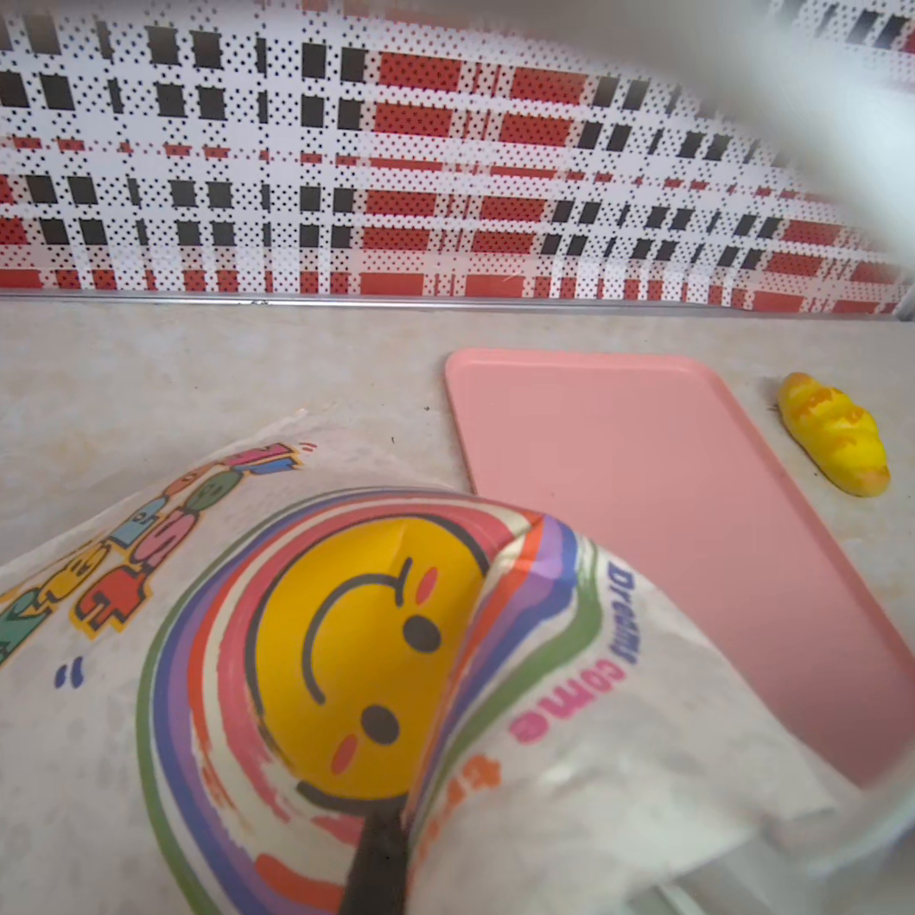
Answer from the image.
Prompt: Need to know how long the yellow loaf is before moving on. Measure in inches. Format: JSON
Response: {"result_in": 4.8}

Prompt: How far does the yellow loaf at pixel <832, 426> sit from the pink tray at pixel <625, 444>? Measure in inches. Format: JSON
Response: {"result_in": 7.1}

